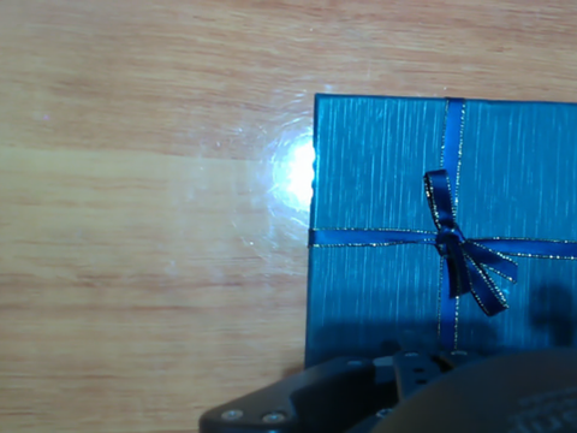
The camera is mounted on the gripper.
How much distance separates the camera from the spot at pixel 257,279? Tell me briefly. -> 36.2 centimeters, roughly.
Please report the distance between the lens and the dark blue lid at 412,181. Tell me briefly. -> 28.3 centimeters, roughly.
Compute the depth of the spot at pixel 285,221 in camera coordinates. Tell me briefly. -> Depth: 36.3 centimeters.
